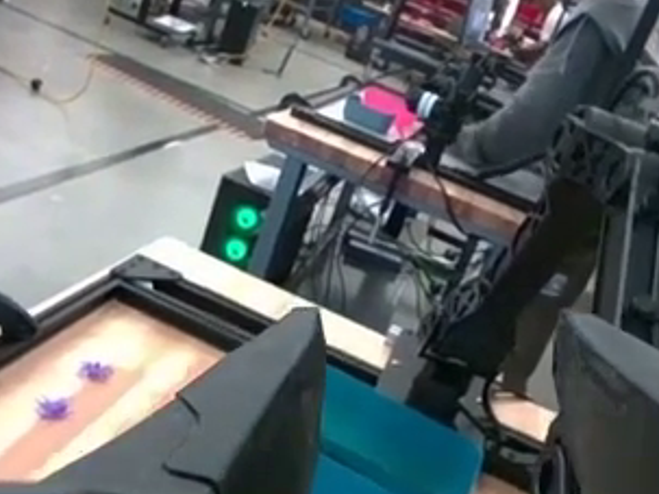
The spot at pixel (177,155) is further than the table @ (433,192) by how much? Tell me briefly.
Something like 2.08 meters.
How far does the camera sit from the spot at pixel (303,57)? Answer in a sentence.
The depth is 5.80 meters.
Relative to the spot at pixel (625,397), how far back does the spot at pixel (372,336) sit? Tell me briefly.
About 0.82 meters further away.
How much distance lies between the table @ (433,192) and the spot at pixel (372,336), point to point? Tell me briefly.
0.86 meters
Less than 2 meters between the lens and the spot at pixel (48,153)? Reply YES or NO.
NO.
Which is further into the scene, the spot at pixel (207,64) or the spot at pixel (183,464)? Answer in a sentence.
I'd go with the spot at pixel (207,64).
